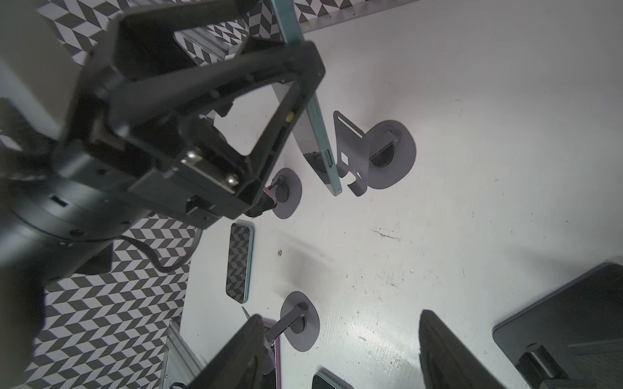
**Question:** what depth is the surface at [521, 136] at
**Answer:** approx. 0.217 m

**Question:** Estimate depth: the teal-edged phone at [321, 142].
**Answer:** approx. 0.134 m

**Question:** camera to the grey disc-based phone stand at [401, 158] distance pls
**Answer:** approx. 0.281 m

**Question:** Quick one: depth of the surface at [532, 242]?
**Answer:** approx. 0.207 m

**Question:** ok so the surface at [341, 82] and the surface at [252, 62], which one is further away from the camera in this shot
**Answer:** the surface at [341, 82]

